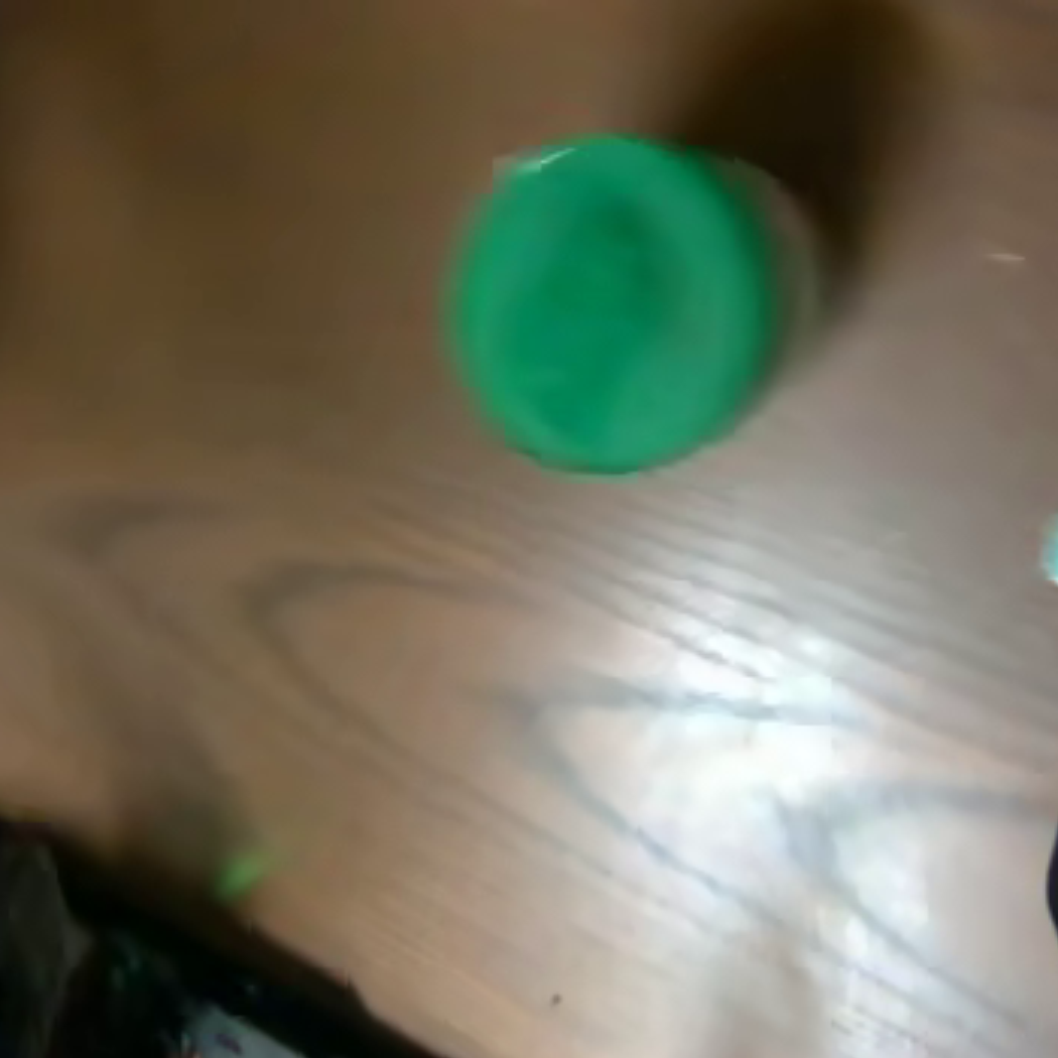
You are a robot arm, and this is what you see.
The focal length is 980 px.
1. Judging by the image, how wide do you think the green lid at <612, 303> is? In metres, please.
0.063 metres
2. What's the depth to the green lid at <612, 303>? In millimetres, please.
183 millimetres
